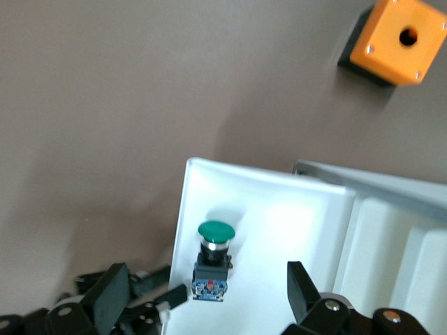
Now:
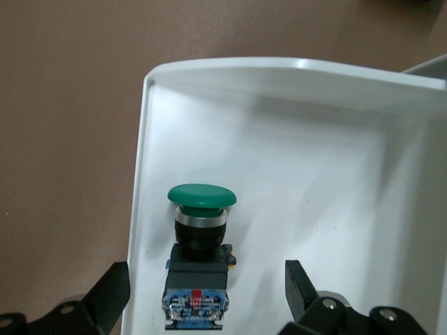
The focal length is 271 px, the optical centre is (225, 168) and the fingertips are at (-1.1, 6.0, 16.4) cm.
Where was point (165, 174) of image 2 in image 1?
[196, 213]
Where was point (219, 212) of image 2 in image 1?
[225, 241]
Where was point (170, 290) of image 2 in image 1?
[196, 279]
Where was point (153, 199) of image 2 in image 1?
[188, 227]
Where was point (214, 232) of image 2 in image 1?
[221, 252]
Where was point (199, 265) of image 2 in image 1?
[212, 267]
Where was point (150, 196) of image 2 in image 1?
[184, 225]
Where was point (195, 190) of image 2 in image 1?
[212, 228]
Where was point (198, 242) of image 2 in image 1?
[212, 256]
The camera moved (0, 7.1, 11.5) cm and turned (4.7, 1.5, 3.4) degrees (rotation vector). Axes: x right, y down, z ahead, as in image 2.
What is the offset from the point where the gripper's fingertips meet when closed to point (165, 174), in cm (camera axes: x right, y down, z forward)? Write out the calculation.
In image 1: (196, 213)
Lens distortion: small
Corrected for the turn = (196, 213) rotated by (-4.7, -1.5, -3.4) degrees = (192, 238)
Disparity in y = 238 - 174 = 64 px
Pixels from centre = 238 - 168 = 70 px
Depth = (focal length * move down - pixels from centre * move ahead) / disparity = (271 * 7.1 - 70 * 11.5) / 64 = (1924.1 - 805) / 64 = 1119.1 / 64 = 17.5 cm
Right of the camera = (x - centre x) * depth / focal length = (165 - 225) * 17.5 / 271 = -3.9 cm
Down from the camera = (y - centre y) * depth / focal length = (174 - 168) * 17.5 / 271 = 0.4 cm
Offset = (right, down, depth) - fingertips = (-3.9, 0.4, 17.5) - (-1.1, 6.0, 16.4) = (-2.8, -5.6, 1.1) cm
Would the fingertips close on that exact spot? no
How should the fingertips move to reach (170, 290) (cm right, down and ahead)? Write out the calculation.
In image 1: (196, 279)
Lens distortion: small
Corrected for the turn = (196, 279) rotated by (-4.7, -1.5, -3.4) degrees = (195, 308)
Disparity in x = 195 - 170 = 25 px
Pixels from centre = 195 - 225 = -30 px
Depth = (focal length * move right - pixels from centre * move ahead) / disparity = (271 * 0 - (-30) * 11.5) / 25 = (0 - (-345)) / 25 = 345 / 25 = 13.8 cm
Right of the camera = (x - centre x) * depth / focal length = (170 - 225) * 13.8 / 271 = -2.8 cm
Down from the camera = (y - centre y) * depth / focal length = (290 - 168) * 13.8 / 271 = 6.2 cm
Offset = (right, down, depth) - fingertips = (-2.8, 6.2, 13.8) - (-1.1, 6.0, 16.4) = (-1.7, 0.2, -2.6) cm
Would the fingertips close on that exact spot? maybe
